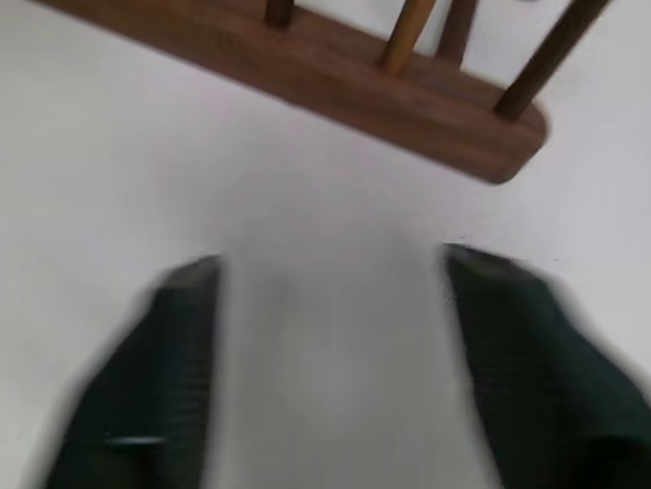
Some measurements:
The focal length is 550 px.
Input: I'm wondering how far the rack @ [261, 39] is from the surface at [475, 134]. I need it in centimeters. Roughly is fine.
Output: around 7cm
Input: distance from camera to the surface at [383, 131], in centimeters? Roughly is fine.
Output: around 17cm
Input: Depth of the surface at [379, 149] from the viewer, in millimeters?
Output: around 173mm
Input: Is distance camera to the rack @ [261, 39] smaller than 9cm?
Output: no
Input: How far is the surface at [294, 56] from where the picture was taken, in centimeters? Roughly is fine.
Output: around 16cm
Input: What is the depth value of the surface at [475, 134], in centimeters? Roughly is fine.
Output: around 16cm
